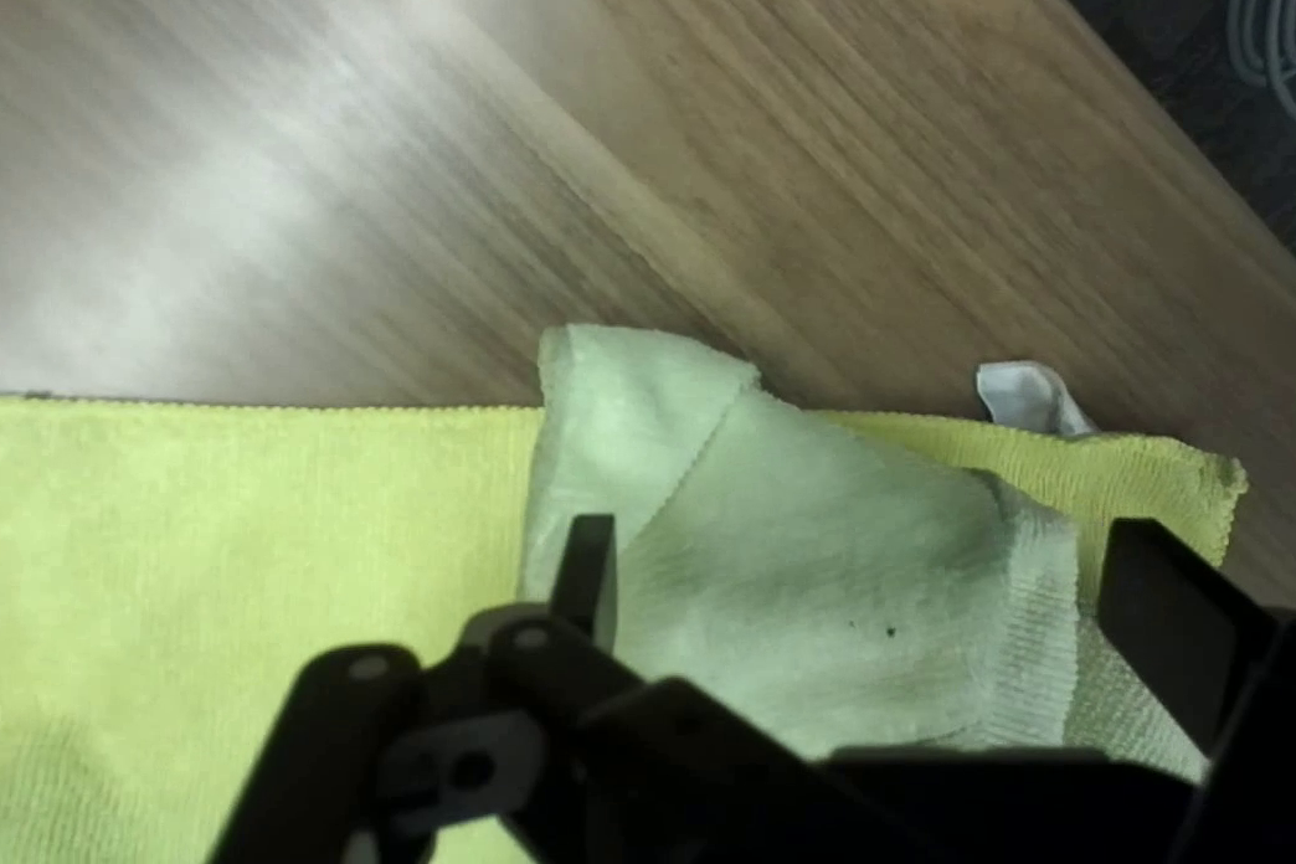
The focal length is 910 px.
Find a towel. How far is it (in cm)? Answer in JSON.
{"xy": [811, 580], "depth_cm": 17.4}
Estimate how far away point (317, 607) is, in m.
0.201
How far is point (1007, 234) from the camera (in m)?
0.227
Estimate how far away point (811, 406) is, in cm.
22.2
